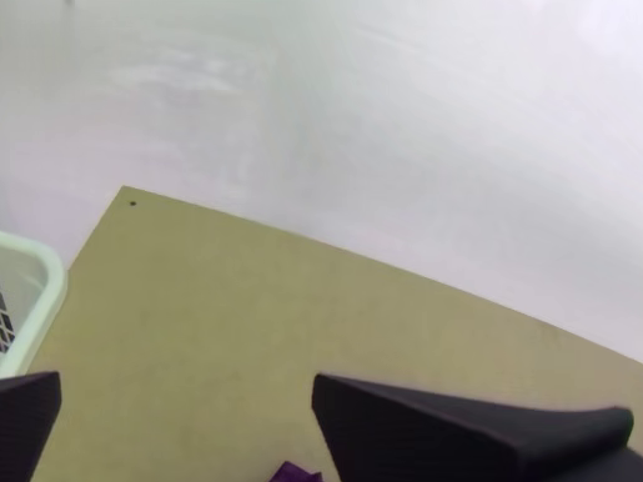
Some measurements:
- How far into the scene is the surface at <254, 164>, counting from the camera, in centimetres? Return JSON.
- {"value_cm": 58.6}
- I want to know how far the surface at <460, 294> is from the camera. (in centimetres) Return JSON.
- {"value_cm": 52.8}
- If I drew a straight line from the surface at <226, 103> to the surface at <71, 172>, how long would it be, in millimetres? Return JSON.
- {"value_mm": 305}
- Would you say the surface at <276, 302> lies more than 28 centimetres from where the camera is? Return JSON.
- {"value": true}
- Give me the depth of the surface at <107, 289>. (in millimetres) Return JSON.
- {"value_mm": 368}
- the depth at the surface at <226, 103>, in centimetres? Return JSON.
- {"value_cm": 52.7}
